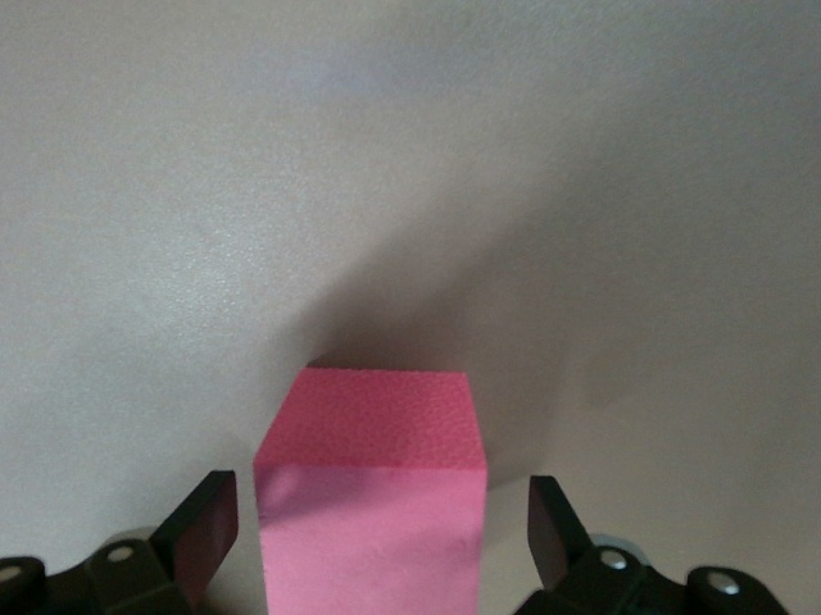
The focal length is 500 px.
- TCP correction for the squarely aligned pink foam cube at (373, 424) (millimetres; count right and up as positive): [-2, 31]
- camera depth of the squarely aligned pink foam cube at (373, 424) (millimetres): 147
